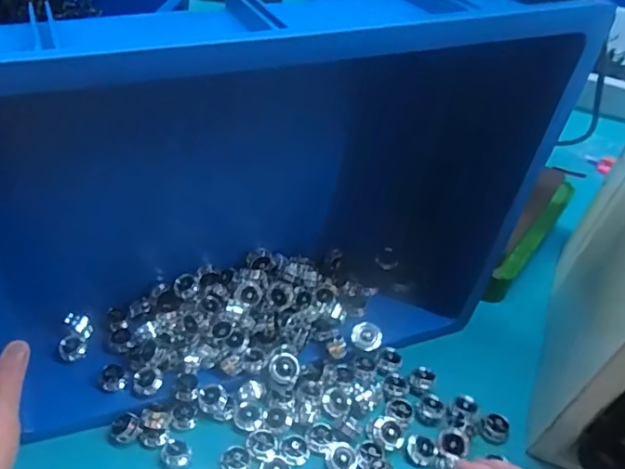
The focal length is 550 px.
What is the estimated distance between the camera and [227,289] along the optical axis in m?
0.509

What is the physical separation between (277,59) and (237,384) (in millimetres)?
273

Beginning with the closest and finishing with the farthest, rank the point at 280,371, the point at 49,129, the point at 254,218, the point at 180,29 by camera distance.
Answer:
the point at 180,29 → the point at 49,129 → the point at 280,371 → the point at 254,218

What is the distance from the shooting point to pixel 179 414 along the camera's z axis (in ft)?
1.443

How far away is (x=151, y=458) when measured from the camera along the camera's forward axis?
416 mm

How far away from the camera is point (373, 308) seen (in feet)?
1.809

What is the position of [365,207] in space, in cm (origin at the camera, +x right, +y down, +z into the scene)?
(5.1, -2.6, 58.8)

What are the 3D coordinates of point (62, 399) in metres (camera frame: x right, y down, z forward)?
(-0.211, 0.140, 0.428)

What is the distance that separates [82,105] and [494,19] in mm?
298

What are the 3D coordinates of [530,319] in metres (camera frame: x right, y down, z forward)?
(0.222, 0.091, 0.604)

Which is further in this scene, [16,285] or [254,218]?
[254,218]

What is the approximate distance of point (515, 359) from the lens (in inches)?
21.98

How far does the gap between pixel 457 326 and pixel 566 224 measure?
0.242 meters

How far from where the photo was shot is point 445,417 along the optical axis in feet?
1.598

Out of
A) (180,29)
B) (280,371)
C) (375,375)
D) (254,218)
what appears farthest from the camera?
(254,218)

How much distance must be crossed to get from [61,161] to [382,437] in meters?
0.350

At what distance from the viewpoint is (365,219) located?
59.3 cm

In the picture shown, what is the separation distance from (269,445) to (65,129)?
0.306 meters

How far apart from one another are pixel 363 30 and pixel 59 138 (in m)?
0.252

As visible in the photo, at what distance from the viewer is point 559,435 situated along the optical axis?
0.451 m

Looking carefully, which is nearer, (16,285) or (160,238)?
(16,285)

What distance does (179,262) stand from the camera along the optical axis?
1.831 ft
